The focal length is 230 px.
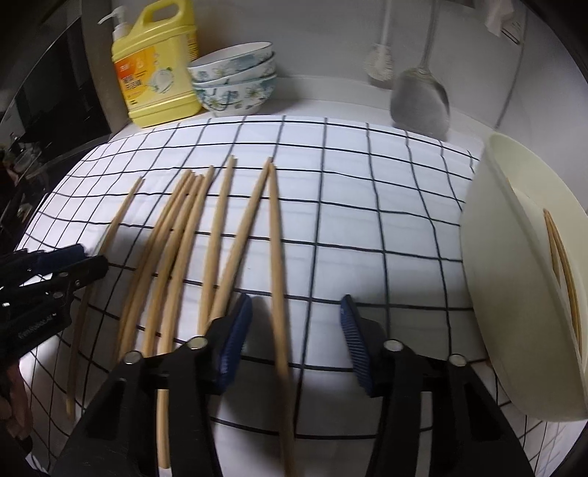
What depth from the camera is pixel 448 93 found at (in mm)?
254

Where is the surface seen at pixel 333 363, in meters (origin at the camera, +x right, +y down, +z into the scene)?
(0.020, 0.060, 0.108)

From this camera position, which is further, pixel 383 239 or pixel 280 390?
pixel 383 239

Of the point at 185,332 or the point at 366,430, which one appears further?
the point at 185,332

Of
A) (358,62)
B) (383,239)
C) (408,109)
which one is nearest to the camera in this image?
(383,239)

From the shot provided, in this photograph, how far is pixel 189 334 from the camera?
0.375 ft

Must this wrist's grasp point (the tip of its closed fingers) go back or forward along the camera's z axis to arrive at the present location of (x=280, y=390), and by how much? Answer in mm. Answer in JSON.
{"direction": "back", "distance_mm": 30}

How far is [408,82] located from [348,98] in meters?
0.116

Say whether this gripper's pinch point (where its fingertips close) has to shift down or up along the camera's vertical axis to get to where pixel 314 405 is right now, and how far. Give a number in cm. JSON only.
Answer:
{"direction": "down", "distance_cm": 4.3}

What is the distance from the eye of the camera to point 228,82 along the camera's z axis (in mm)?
204

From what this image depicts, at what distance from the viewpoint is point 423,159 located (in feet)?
0.675

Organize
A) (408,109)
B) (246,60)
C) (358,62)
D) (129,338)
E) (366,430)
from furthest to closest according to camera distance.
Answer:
(358,62)
(408,109)
(246,60)
(129,338)
(366,430)

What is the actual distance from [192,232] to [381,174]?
0.172 metres

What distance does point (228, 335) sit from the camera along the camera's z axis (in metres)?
0.081

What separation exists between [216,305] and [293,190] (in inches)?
4.20

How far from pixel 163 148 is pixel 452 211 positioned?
322 millimetres

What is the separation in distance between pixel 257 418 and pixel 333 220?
137mm

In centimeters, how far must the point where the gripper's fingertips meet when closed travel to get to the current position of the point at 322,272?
2.9

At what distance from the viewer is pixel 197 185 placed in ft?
0.595

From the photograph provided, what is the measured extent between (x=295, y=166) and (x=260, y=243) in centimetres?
8.8

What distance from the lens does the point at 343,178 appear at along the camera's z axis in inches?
7.41

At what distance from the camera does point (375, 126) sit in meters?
0.218

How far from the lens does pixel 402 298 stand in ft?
0.421

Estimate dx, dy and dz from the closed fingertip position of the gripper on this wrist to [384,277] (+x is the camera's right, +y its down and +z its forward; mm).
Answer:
(56, -19, 7)

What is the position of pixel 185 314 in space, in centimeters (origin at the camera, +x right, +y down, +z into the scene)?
(-6.5, 3.9, 12.1)

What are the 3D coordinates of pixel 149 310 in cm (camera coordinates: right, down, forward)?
(-9.3, 3.8, 11.9)

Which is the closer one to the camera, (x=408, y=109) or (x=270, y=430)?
(x=270, y=430)
